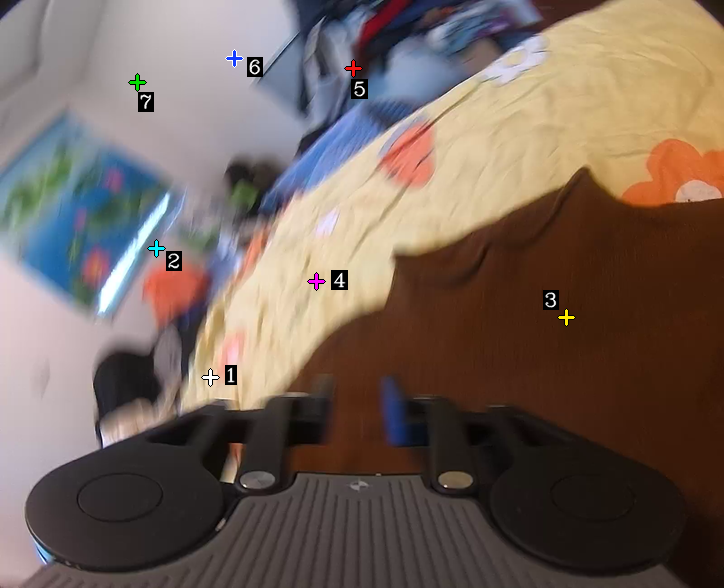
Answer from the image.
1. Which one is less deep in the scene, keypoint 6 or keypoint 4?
Keypoint 4
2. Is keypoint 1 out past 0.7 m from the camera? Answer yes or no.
No
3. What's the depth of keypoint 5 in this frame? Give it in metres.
Around 1.29 m
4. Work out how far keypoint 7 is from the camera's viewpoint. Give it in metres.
Around 1.90 m
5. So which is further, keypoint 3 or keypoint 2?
Keypoint 2
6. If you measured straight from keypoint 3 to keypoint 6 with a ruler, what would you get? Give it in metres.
Around 2.61 m
